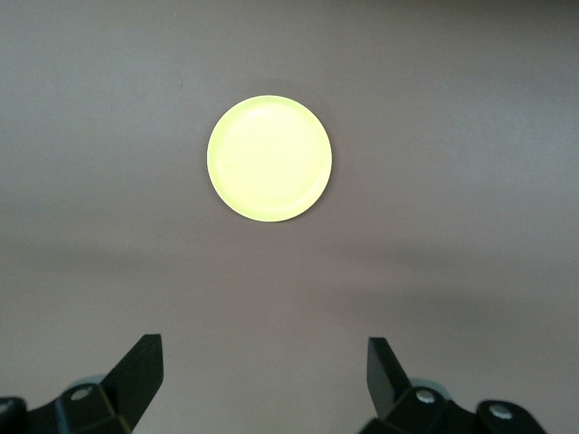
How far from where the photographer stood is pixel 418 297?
55.3 centimetres

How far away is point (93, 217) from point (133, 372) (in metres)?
0.504

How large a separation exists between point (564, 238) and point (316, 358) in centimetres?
43.2

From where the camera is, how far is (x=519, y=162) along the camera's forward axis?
521 mm

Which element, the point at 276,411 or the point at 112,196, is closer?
the point at 112,196

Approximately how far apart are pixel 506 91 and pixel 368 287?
0.356 metres

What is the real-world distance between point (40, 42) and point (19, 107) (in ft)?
0.332

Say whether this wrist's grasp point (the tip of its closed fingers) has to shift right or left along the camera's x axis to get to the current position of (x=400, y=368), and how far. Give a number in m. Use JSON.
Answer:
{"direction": "right", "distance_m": 0.049}

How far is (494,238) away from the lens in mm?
538

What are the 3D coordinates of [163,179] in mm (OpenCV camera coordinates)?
(-199, -60, 540)

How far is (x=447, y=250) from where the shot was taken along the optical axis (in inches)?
21.35

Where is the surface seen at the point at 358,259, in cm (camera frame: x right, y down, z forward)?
(10.5, 6.4, 54.9)

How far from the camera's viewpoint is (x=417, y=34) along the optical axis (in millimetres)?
499

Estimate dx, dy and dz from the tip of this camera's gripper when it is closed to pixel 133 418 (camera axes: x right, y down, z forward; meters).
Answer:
(-0.044, 0.010, -0.044)

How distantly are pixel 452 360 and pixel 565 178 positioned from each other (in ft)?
1.085

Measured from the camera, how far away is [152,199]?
545 millimetres

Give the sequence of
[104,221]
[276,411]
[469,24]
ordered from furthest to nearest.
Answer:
[276,411]
[104,221]
[469,24]

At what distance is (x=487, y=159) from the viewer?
52.2 centimetres

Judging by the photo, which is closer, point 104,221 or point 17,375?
point 104,221

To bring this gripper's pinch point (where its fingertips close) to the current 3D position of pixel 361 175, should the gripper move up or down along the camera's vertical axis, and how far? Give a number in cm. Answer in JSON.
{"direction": "up", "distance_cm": 12.4}

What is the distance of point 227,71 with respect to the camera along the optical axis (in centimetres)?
51.4

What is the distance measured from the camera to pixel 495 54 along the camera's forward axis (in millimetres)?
500

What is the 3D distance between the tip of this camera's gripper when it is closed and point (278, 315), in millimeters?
412

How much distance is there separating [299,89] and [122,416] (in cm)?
48.1

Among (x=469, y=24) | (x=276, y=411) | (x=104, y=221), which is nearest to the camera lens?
(x=469, y=24)

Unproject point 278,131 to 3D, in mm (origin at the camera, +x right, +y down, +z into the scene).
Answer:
(-20, -129, 520)
